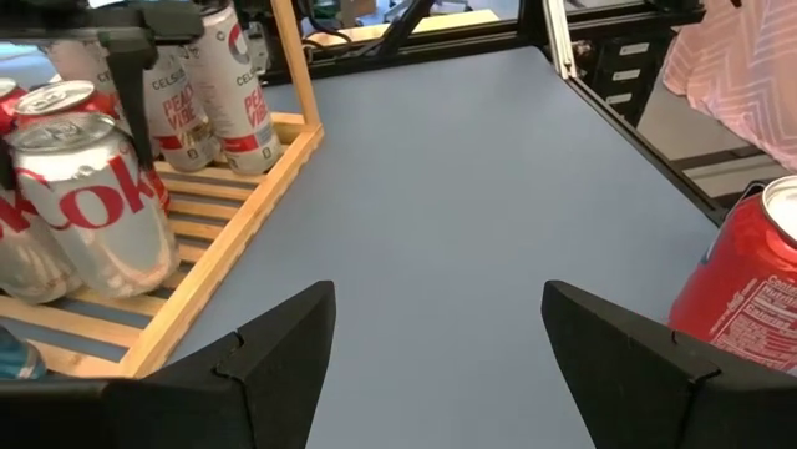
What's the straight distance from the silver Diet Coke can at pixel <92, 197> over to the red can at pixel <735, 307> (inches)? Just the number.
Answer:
14.2
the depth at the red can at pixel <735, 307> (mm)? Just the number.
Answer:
199
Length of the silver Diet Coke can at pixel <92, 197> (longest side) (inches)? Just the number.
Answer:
5.0
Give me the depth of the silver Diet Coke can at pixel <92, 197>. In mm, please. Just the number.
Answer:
242
